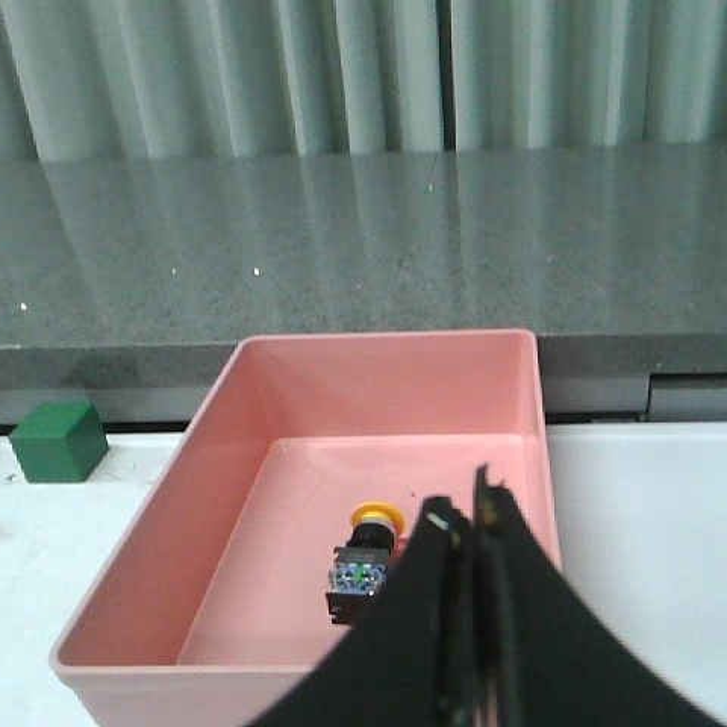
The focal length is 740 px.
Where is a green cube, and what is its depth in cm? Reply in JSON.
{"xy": [58, 443], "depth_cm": 59.6}
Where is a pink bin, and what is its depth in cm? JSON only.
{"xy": [203, 620], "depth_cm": 48.0}
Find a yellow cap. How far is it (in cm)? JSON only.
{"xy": [374, 508], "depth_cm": 51.4}
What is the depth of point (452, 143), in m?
1.189
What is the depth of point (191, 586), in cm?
48.0
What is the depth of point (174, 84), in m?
1.164
